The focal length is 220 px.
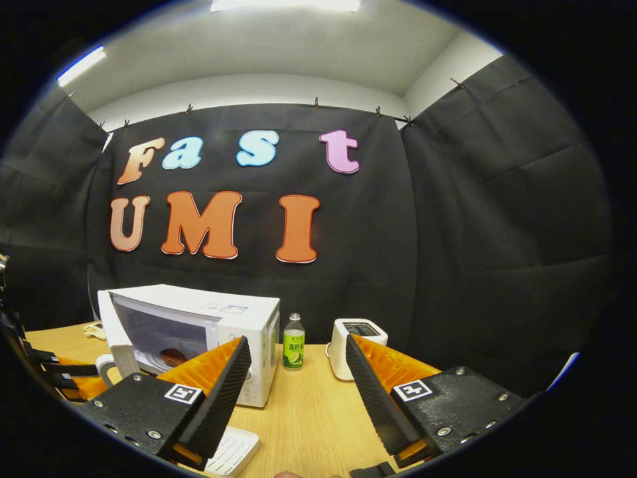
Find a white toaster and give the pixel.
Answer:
(341, 350)

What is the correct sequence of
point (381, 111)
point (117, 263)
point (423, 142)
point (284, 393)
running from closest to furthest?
1. point (284, 393)
2. point (117, 263)
3. point (423, 142)
4. point (381, 111)

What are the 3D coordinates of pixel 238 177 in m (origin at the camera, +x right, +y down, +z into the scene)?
(-0.328, -0.295, 0.800)

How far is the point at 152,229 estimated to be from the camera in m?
0.704

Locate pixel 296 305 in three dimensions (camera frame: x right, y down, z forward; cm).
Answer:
(-7.8, 28.3, 75.6)

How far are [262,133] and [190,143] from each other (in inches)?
14.03

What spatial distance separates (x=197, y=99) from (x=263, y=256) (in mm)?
1501

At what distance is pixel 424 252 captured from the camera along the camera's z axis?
0.823 metres

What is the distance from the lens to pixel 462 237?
66.0cm

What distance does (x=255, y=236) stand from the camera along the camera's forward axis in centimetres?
77.6

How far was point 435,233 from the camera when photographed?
78.6cm

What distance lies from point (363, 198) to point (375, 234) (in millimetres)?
175

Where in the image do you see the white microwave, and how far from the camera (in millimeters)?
(240,318), 328 millimeters

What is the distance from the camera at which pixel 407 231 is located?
0.852 m

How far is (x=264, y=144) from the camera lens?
2.752 feet

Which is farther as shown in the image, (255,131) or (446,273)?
(255,131)

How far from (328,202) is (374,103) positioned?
1567 mm

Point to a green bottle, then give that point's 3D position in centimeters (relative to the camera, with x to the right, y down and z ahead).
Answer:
(293, 342), at (-6.0, 31.4, 50.0)

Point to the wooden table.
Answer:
(307,411)

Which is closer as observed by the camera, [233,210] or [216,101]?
[233,210]

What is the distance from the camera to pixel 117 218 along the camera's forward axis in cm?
64.3
